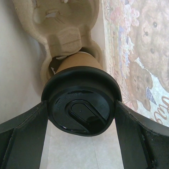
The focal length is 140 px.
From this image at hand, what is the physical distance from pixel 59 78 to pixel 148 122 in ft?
0.285

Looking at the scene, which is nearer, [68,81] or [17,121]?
[17,121]

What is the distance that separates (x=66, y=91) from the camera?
0.419 feet

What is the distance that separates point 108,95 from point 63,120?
56mm

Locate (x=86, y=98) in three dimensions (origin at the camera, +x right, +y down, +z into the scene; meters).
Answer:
(0.002, 0.013, 0.133)

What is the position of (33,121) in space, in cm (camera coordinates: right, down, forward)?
(-3.7, 2.7, 9.9)

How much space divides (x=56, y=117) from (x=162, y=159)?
106 mm

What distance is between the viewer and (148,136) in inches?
2.83

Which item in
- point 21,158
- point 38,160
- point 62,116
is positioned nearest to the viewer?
point 21,158

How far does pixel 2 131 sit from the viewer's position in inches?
2.67

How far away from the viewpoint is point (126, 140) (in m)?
0.107

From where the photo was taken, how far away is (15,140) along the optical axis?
0.072m

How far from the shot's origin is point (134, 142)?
0.091 m

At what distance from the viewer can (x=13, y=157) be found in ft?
0.235

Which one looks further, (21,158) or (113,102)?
(113,102)

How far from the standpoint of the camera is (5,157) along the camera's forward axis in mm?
64

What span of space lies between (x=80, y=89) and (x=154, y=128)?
0.227 ft
